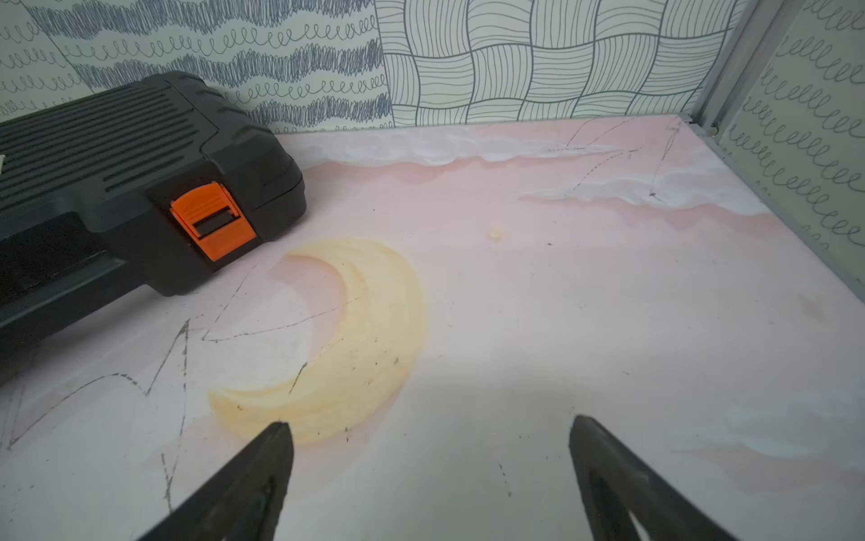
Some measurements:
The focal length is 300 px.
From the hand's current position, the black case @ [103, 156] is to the left.
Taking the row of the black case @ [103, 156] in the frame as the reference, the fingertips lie below it.
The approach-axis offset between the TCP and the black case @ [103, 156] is 17 centimetres.
